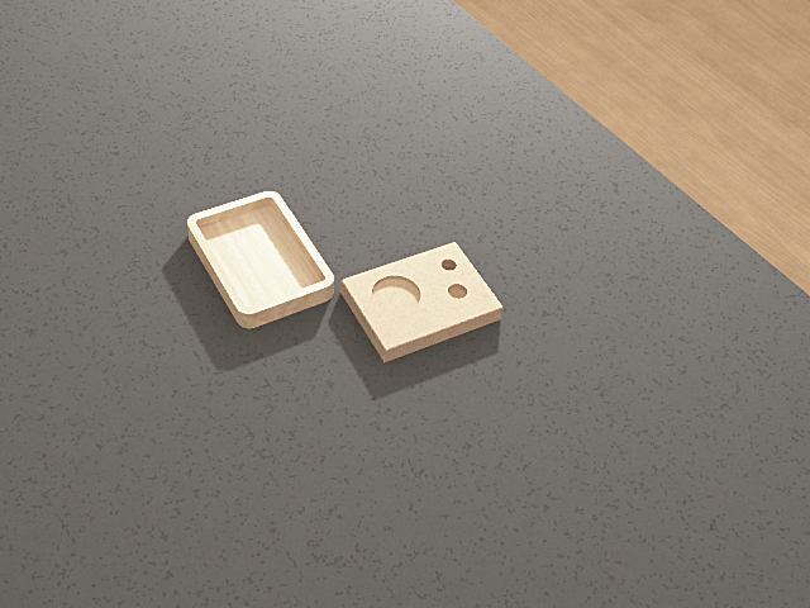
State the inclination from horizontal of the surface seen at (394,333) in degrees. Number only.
0

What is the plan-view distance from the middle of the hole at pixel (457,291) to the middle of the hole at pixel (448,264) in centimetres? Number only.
2.1

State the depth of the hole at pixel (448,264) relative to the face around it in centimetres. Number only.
0.9

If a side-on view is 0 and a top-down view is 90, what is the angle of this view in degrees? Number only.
50

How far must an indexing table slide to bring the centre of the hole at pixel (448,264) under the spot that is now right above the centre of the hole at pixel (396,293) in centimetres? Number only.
4.0

